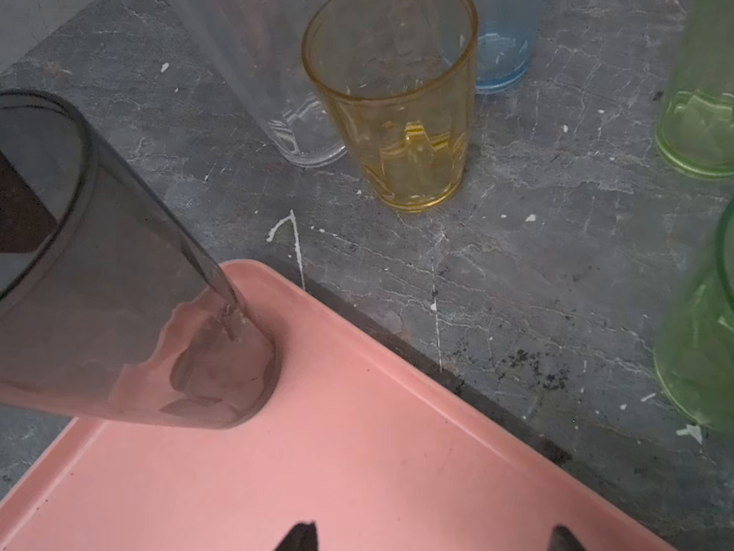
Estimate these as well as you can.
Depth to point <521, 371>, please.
0.205 metres.
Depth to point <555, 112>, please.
0.272 metres.
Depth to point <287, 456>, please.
0.217 metres.
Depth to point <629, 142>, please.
0.248 metres.
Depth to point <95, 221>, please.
0.118 metres.
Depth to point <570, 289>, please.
0.217 metres.
